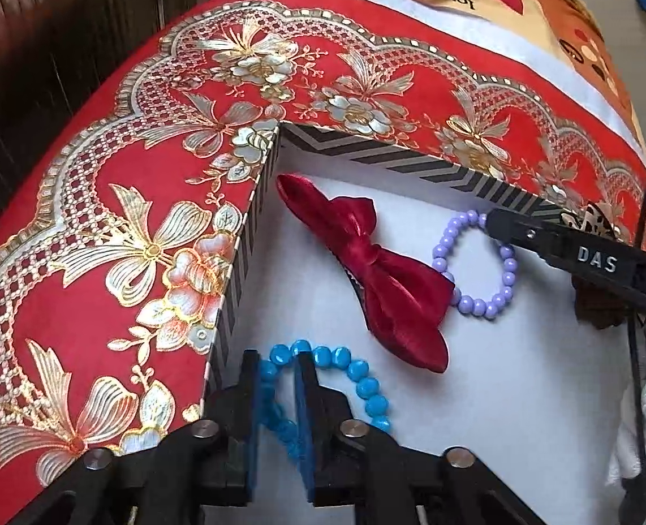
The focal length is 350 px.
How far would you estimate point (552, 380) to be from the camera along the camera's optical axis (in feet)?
0.58

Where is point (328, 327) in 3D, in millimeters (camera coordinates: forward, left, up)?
(160, -3, -30)

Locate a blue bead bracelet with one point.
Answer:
(358, 380)

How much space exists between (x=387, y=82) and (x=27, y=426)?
0.35 m

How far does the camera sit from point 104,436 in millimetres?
115

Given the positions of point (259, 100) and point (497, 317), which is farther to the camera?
point (259, 100)

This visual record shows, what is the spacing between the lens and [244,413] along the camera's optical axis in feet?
0.27

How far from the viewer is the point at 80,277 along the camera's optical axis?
0.15 m

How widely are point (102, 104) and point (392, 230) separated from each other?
232 mm

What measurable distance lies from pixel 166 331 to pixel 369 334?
0.10 m

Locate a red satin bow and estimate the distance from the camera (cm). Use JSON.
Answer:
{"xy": [370, 272], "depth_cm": 14.0}

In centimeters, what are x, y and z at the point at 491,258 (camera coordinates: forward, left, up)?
(20.8, -10.9, 0.4)

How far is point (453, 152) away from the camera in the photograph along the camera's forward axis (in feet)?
0.85

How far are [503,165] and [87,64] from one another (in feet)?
1.58

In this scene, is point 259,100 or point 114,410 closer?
point 114,410

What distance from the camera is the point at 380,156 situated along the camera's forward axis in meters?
0.19

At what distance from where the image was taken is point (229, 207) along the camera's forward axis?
0.611 feet

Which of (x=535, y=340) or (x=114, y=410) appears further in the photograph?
(x=535, y=340)

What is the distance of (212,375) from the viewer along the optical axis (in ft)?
0.36

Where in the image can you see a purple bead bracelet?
(477, 301)
